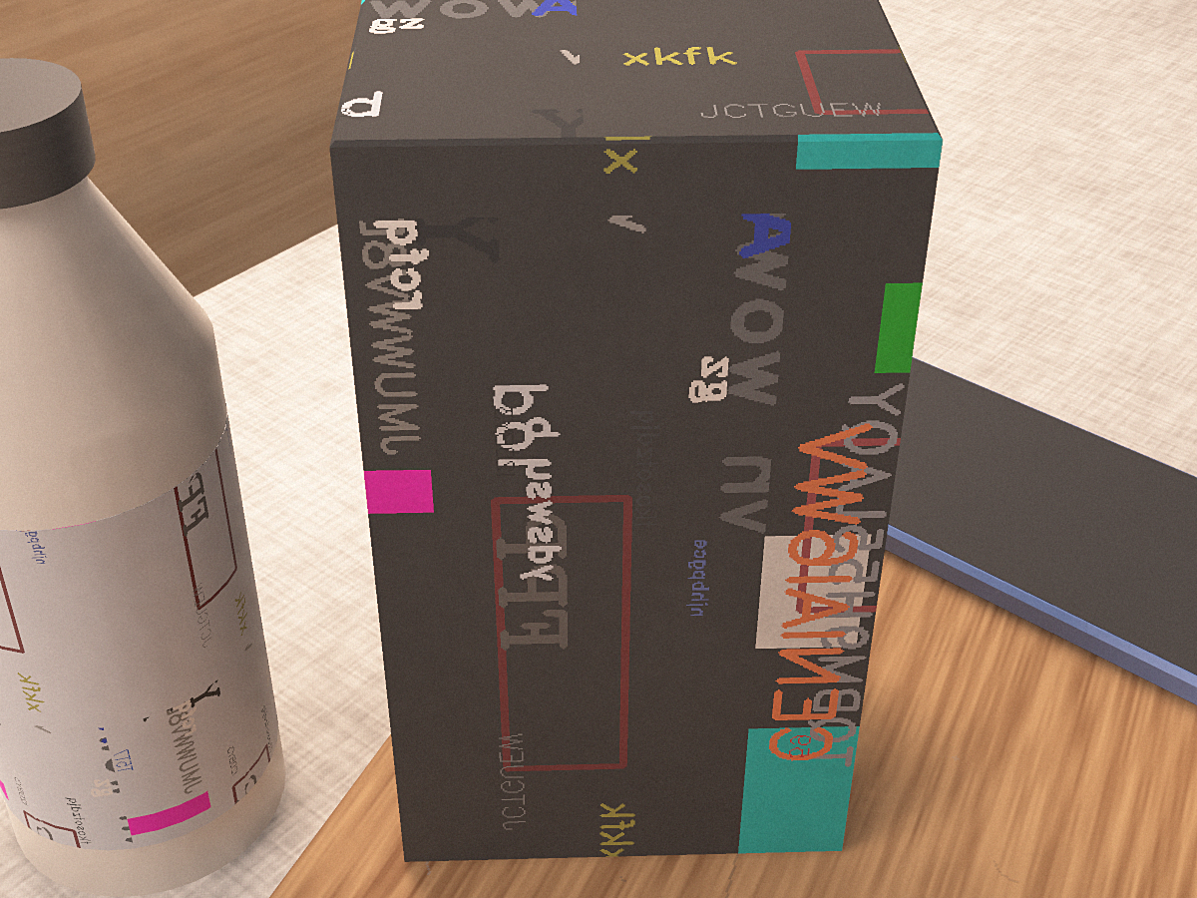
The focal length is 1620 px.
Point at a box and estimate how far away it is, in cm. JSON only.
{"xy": [628, 407], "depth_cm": 27.4}
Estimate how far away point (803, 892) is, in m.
0.337
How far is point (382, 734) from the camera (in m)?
0.376
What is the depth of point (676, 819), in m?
0.337
